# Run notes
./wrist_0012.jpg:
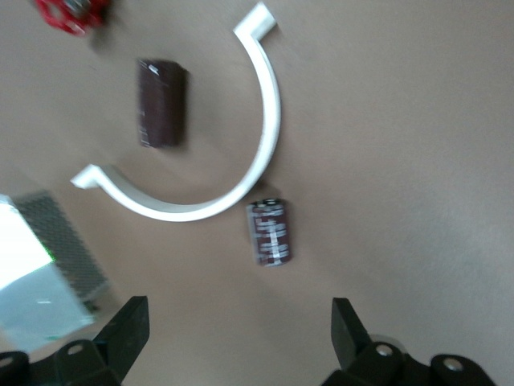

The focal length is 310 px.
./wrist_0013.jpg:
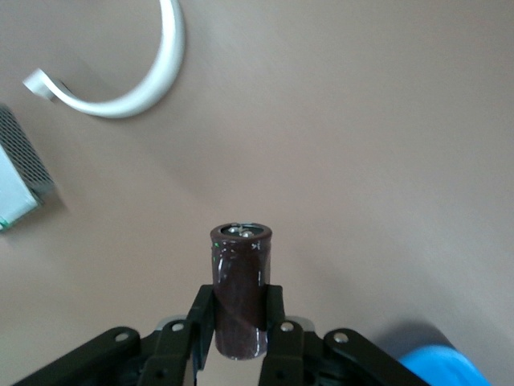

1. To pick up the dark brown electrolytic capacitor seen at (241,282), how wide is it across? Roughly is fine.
26 mm.
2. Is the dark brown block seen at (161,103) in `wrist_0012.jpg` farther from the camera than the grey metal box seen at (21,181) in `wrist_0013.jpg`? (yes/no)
No.
